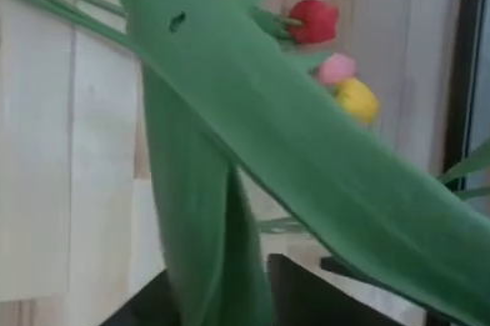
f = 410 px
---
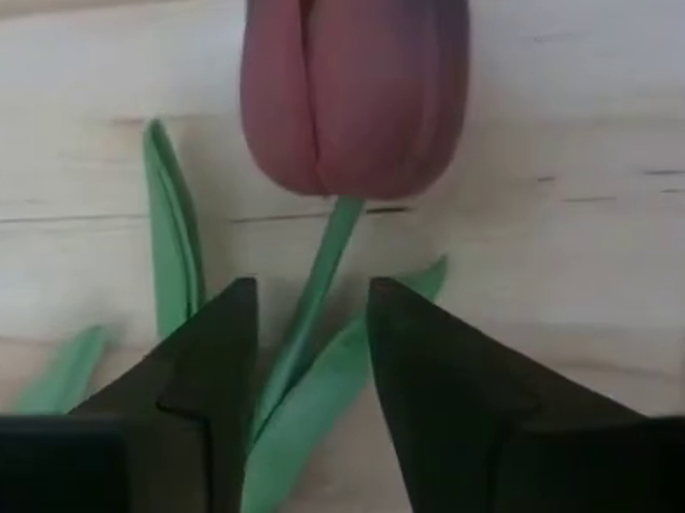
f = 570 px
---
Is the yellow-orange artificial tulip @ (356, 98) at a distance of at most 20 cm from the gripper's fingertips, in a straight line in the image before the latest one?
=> no
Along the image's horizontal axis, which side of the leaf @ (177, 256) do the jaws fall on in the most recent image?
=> right
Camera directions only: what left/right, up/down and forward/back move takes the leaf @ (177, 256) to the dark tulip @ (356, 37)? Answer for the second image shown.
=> 3.2 cm right, 3.7 cm up, 3.5 cm back
